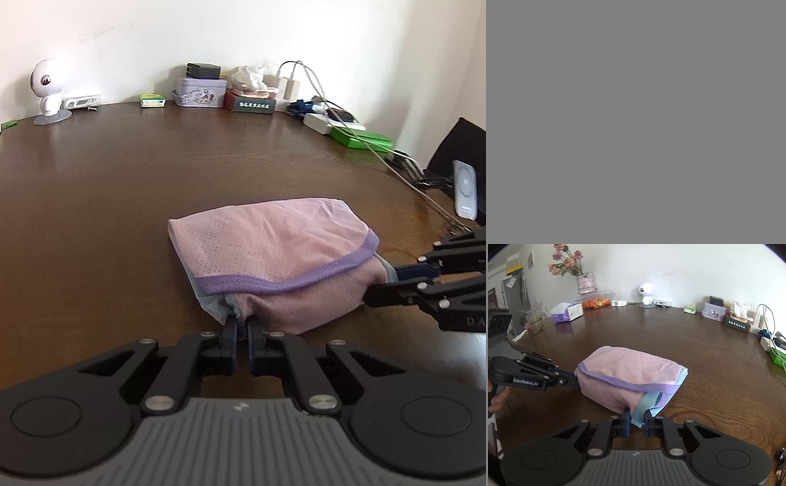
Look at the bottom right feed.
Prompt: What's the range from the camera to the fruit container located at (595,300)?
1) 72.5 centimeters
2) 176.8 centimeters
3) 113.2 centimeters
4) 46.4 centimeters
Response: 1)

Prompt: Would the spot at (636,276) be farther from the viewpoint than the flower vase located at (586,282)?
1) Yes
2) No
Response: 2)

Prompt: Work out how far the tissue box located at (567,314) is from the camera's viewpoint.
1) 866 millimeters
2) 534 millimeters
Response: 2)

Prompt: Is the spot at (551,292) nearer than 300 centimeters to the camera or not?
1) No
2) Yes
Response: 2)

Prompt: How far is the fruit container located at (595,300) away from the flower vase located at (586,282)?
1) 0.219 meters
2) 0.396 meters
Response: 1)

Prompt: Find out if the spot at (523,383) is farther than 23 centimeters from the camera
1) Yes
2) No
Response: 2)

